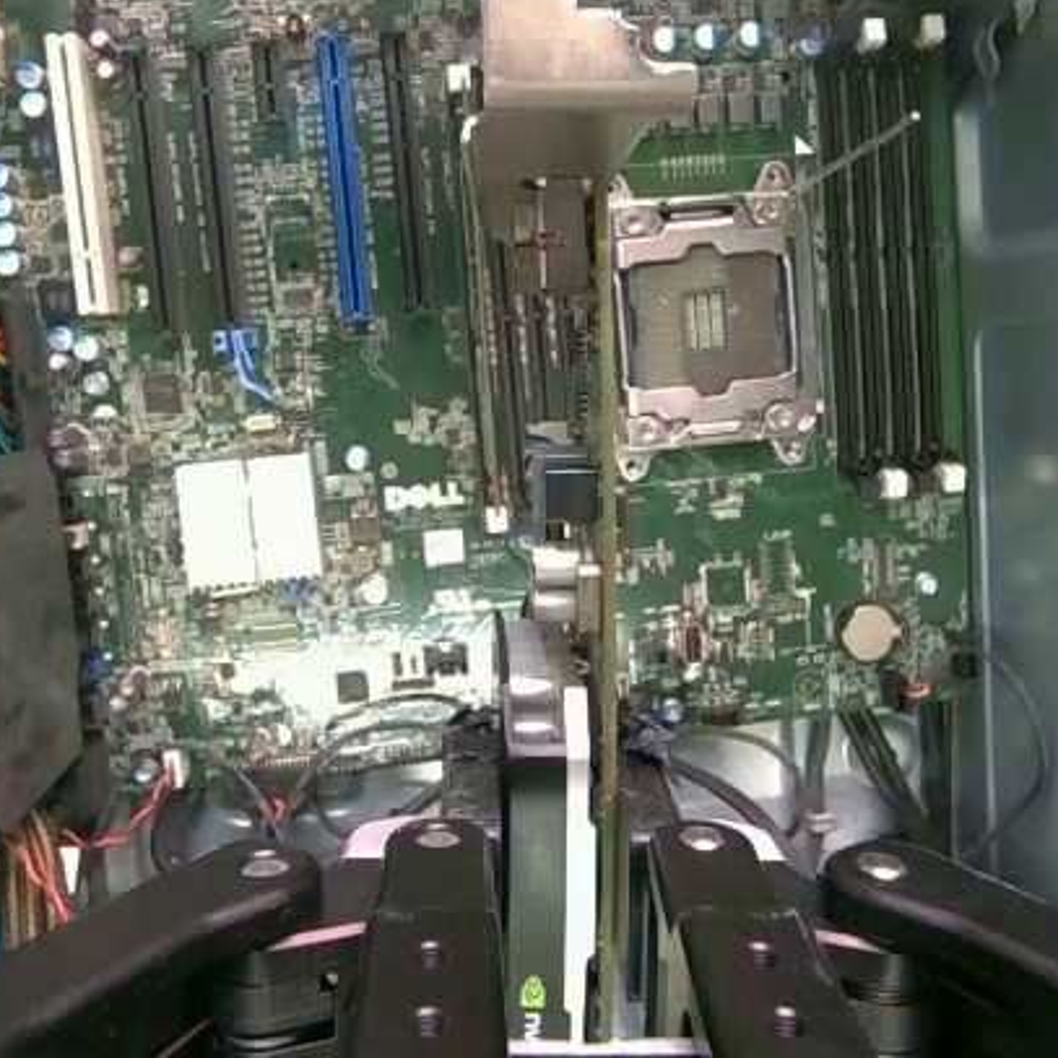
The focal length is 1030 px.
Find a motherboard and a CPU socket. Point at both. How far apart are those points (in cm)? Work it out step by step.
Motherboard: at (310, 380), depth ~ 34.0 cm
CPU socket: at (716, 271), depth ~ 34.4 cm
Gap in the image plane ~ 14.0 cm
Depth gap = 34.4 - 34.0 = 0.4 cm
Total distance = sqrt(gap in the image plane**2 + depth gap**2) = sqrt(14.0**2 + 0.4**2) = 14.0 cm
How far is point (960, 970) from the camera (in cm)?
9.0
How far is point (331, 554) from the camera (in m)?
0.346
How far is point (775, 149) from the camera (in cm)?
34.4
